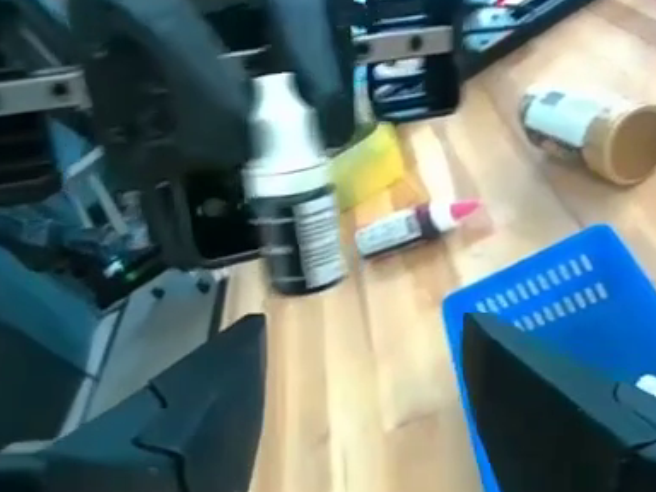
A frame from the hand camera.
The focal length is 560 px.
As the image shows it, is the blue tray seen at (574,294) left or right of the red-tipped tube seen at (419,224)?

right

moving the gripper 30 inches forward: do the fingertips end up short of the red-tipped tube?

no

